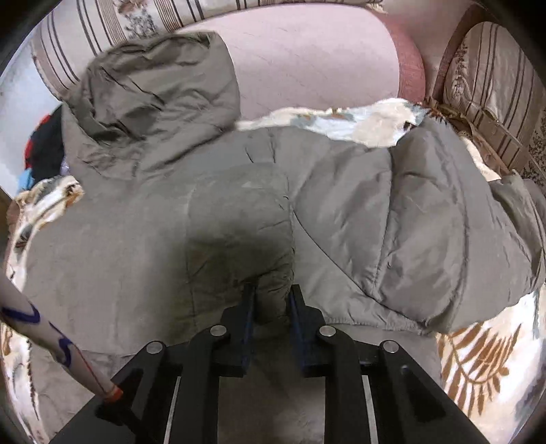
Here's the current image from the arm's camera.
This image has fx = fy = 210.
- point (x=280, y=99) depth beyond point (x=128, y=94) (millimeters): 90
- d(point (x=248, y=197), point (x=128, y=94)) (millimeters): 261
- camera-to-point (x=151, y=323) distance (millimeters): 116
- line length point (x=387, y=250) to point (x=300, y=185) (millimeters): 87
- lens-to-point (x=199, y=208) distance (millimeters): 139
